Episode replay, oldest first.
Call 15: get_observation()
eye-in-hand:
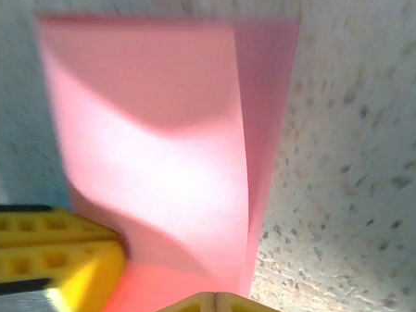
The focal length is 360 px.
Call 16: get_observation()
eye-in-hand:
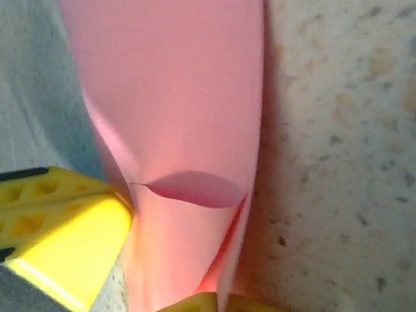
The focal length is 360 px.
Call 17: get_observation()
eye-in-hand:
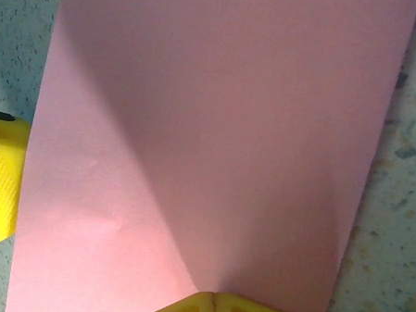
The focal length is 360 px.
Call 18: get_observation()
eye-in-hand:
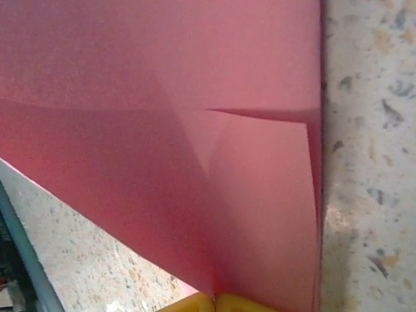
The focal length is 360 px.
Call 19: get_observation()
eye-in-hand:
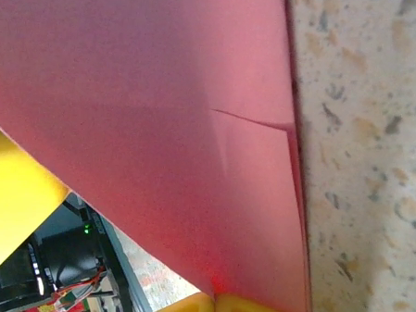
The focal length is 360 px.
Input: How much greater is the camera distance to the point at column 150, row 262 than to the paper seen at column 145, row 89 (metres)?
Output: 0.142
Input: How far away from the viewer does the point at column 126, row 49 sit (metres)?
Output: 0.070
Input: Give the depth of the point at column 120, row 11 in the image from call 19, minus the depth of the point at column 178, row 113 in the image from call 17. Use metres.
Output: -0.027
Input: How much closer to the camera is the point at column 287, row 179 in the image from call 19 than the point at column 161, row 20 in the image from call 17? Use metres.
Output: 0.030
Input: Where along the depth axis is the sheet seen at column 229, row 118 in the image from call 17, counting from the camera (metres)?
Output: 0.084
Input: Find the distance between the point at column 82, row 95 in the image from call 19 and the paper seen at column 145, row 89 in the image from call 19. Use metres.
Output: 0.012
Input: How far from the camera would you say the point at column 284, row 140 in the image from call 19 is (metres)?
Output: 0.064
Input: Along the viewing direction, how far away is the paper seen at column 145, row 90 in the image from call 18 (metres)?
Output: 0.085
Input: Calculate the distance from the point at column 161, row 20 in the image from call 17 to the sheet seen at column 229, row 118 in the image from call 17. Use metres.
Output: 0.033
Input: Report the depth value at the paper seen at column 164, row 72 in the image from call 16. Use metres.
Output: 0.100
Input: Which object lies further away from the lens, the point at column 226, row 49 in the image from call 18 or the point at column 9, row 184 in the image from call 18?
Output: point at column 9, row 184 in the image from call 18
